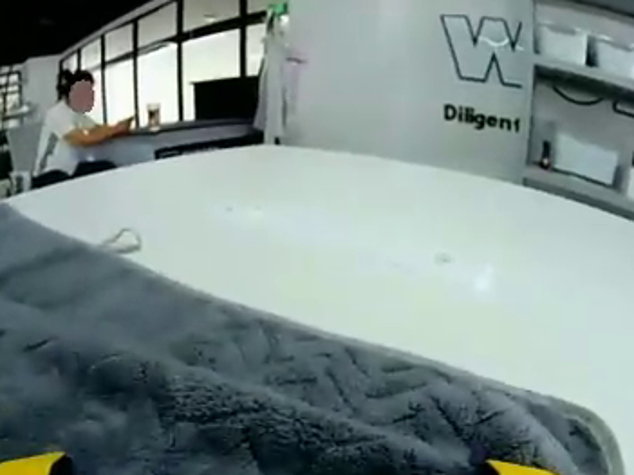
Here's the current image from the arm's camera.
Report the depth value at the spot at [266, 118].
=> The distance between the lens and the spot at [266, 118] is 2.5m.
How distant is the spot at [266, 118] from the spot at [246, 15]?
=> The spot at [266, 118] lies at a distance from the spot at [246, 15] of about 1.8m.
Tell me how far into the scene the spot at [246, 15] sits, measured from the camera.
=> The distance from the camera to the spot at [246, 15] is 3.5m.
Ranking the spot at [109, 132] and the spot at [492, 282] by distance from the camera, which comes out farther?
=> Comparing how far the spot at [109, 132] and the spot at [492, 282] are from the camera, the farther is the spot at [109, 132].
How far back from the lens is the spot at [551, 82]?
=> The depth of the spot at [551, 82] is 1.9m.
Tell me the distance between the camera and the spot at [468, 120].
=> The estimated depth of the spot at [468, 120] from the camera is 2.3m.
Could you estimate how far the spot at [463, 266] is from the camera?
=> Relative to the camera, the spot at [463, 266] sits at a depth of 0.3m.
